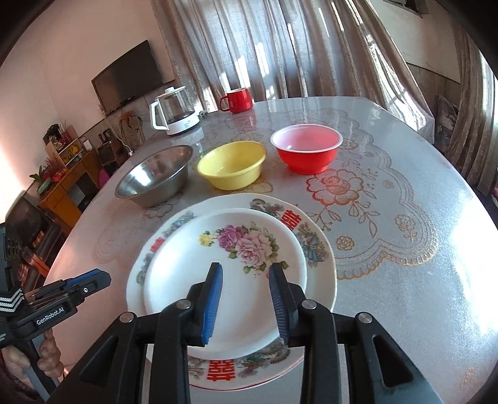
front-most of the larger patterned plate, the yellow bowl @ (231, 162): The larger patterned plate
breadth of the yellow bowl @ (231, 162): 4 inches
